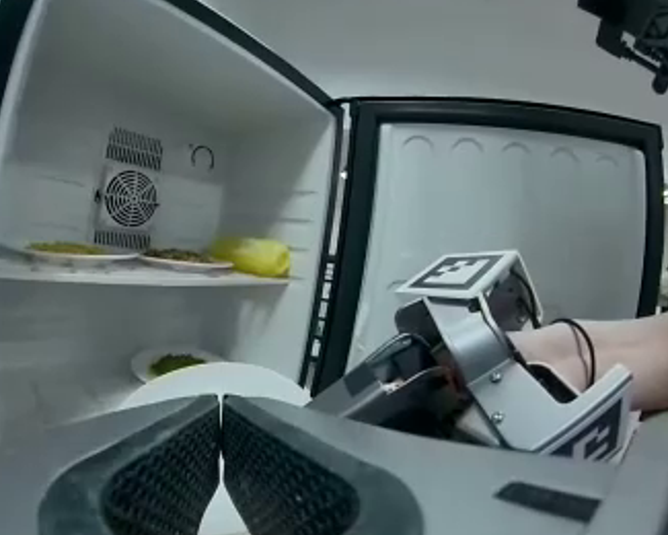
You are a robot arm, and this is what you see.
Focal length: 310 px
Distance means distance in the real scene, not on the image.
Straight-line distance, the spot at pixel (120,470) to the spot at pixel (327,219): 38.5 cm.
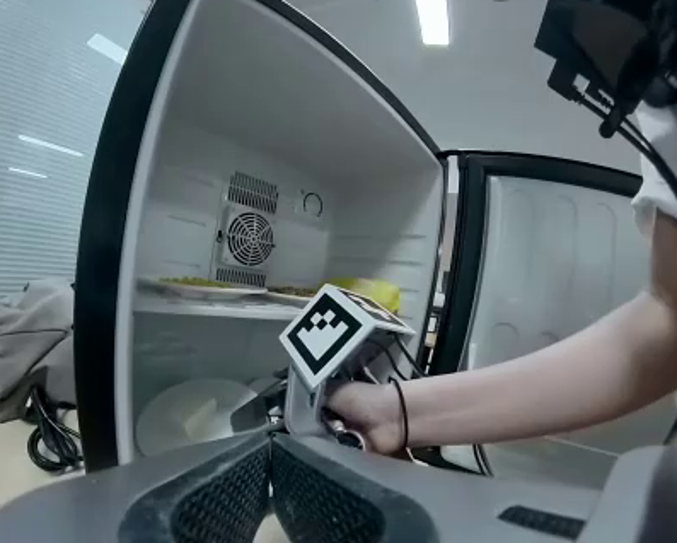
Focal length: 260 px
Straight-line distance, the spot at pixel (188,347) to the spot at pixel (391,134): 39.2 cm.
